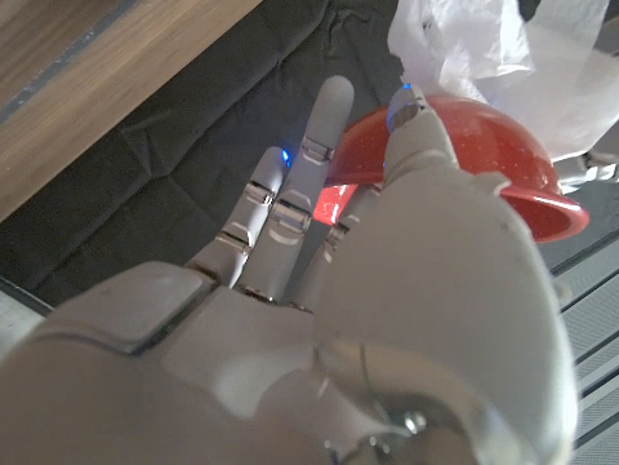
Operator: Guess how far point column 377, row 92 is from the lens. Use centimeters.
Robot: 53.2 cm.
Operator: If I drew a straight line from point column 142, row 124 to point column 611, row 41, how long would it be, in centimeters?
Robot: 58.9 cm.
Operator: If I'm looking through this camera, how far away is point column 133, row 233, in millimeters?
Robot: 578 mm.
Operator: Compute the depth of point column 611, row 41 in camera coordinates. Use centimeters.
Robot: 19.2 cm.
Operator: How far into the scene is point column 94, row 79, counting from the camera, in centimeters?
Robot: 31.7 cm.
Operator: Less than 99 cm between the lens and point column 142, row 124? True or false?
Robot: True.
